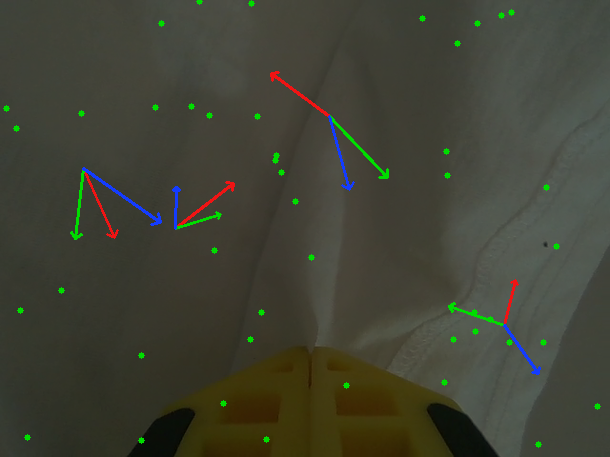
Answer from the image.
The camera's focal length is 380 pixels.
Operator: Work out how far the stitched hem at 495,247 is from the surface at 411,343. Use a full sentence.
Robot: The estimated distance from the surface at 411,343 to the stitched hem at 495,247 is 39 mm.
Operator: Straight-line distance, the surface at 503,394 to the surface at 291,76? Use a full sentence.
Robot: The straight-line distance between the surface at 503,394 and the surface at 291,76 is 116 mm.
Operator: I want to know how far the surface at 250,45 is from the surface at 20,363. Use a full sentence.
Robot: The surface at 20,363 lies at a distance from the surface at 250,45 of about 99 mm.
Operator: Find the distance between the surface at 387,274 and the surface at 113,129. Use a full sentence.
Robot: In the real scene, the surface at 387,274 and the surface at 113,129 are separated by 82 mm, point to point.
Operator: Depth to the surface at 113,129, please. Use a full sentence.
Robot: The surface at 113,129 has a depth from the camera of 94 mm.
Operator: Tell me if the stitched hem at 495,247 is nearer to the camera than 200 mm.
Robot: Yes
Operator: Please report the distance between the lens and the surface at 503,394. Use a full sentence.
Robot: The z-distance from the camera to the surface at 503,394 is 117 mm.
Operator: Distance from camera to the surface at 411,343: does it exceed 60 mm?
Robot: Yes
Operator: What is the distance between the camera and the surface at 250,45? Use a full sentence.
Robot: From where the picture was taken, the surface at 250,45 is about 103 mm away.
